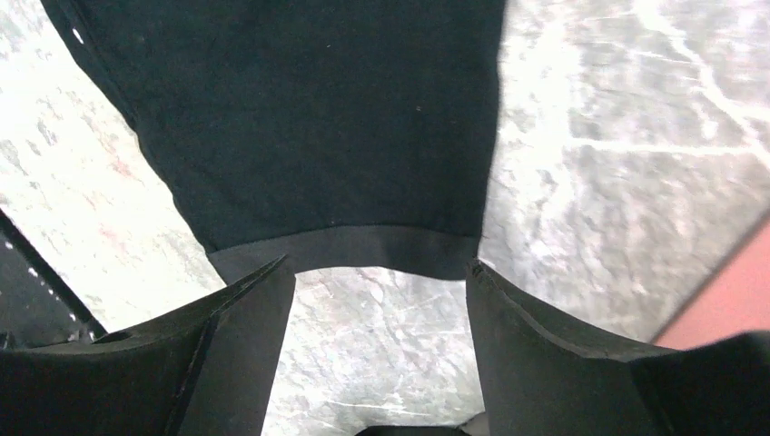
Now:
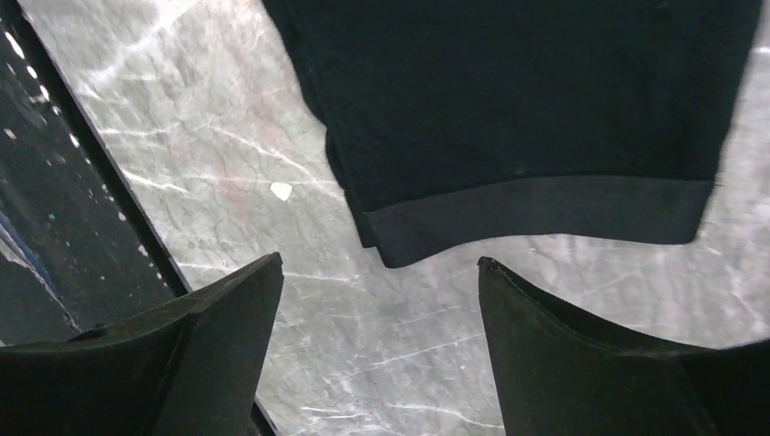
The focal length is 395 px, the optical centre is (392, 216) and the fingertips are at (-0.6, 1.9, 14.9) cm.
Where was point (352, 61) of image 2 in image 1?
[184, 137]
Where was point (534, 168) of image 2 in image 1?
[343, 220]
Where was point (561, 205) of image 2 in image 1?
[370, 246]
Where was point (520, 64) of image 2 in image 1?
[320, 144]
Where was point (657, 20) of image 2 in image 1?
[417, 118]
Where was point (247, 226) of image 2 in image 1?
[122, 254]
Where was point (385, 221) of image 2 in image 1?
[227, 259]
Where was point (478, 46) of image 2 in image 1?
[283, 129]
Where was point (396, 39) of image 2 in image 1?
[216, 122]
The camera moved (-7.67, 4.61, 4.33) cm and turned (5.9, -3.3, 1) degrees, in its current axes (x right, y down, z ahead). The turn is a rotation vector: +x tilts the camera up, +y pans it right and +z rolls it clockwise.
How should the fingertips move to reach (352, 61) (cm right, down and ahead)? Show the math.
Match in image 1: (184, 137)
Lens distortion: small
Without the rotation = (184, 137) rotated by (-5.9, 3.3, -1) degrees = (214, 183)
Shift in x = 214 - 352 = -138 px
Pixels from centre = 214 - 392 = -178 px
Depth = (focal length * move right - pixels from centre * move ahead) / shift = (395 * (-7.67) - (-178) * 4.33) / (-138) = (-3029.65 - (-770.74)) / (-138) = -2258.91 / (-138) = 16.4 cm
Right of the camera = (x - centre x) * depth / focal length = (352 - 392) * 16.4 / 395 = -1.7 cm
Down from the camera = (y - centre y) * depth / focal length = (61 - 216) * 16.4 / 395 = -6.4 cm
From the fingertips = (right, down, depth) - fingertips = (-1.7, -6.4, 16.4) - (-0.6, 1.9, 14.9) = (-1.1, -8.3, 1.5) cm
Between the fingers? no
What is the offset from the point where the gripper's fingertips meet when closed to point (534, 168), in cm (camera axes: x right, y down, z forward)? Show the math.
Match in image 1: (343, 220)
Lens distortion: small
Without the rotation = (343, 220) rotated by (-5.9, 3.3, -1) degrees = (366, 261)
Shift in x = 366 - 534 = -168 px
Pixels from centre = 366 - 392 = -26 px
Depth = (focal length * move right - pixels from centre * move ahead) / shift = (395 * (-7.67) - (-26) * 4.33) / (-168) = (-3029.65 - (-112.58)) / (-168) = -2917.07 / (-168) = 17.4 cm
Right of the camera = (x - centre x) * depth / focal length = (534 - 392) * 17.4 / 395 = 6.3 cm
Down from the camera = (y - centre y) * depth / focal length = (168 - 216) * 17.4 / 395 = -2.1 cm
From the fingertips = (right, down, depth) - fingertips = (6.3, -2.1, 17.4) - (-0.6, 1.9, 14.9) = (6.9, -4.0, 2.5) cm
Between the fingers? no
